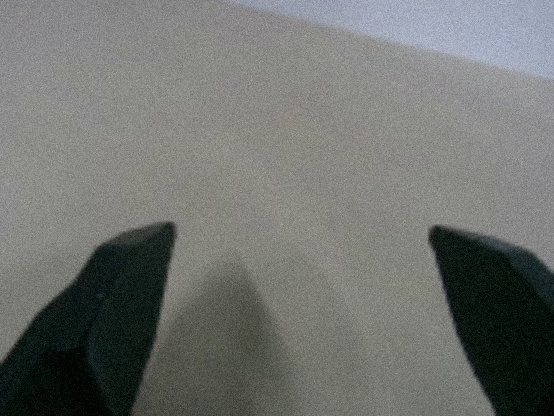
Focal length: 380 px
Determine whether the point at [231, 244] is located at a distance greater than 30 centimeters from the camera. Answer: no
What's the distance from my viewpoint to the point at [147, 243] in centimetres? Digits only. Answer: 8.0
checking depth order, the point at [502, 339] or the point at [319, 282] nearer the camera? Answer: point at [502, 339]
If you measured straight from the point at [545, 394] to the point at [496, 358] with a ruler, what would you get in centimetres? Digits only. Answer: 1.2
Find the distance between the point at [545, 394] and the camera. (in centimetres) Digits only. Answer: 5.9
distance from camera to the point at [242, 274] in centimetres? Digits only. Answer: 13.1
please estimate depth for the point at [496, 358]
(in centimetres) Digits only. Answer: 7.1
